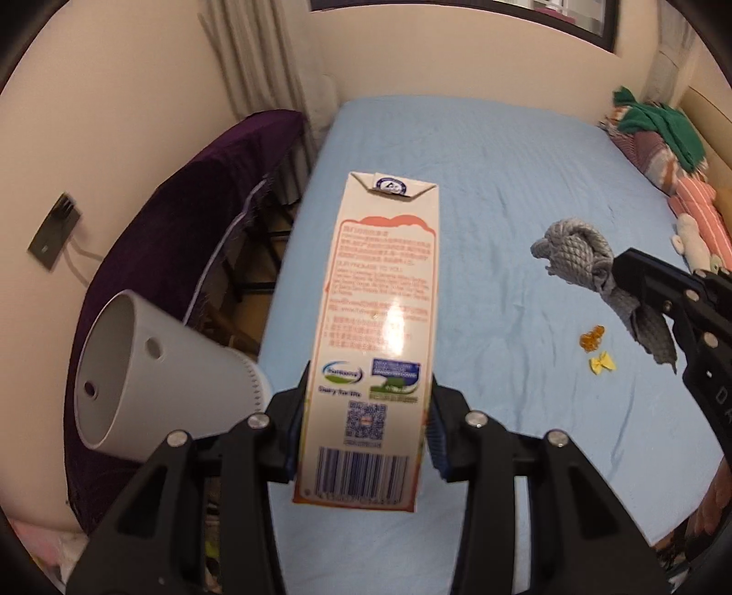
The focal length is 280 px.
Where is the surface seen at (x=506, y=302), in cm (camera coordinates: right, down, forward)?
(26.6, 0.8, 49.4)

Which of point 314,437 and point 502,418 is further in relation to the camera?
point 502,418

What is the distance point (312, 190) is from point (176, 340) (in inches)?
22.01

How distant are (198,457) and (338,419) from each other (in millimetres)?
48

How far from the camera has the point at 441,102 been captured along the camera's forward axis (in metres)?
0.970

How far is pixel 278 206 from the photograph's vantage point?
1.001 m

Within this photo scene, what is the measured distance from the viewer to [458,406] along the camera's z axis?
0.090 meters

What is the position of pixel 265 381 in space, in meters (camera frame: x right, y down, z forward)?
(-0.178, 0.144, 0.449)

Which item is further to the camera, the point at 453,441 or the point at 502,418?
the point at 502,418

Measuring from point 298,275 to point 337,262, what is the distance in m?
0.503

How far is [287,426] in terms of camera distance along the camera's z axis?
7.8 cm

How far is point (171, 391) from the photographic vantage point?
24.8 cm

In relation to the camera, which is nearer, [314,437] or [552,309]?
[314,437]

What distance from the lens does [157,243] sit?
479mm

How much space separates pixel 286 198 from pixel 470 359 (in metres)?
1.236

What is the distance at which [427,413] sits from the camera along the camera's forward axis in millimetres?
86

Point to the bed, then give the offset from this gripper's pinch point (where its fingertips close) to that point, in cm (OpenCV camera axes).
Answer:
[480, 151], offset (35.1, -49.3, 61.6)

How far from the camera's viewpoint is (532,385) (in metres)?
0.412
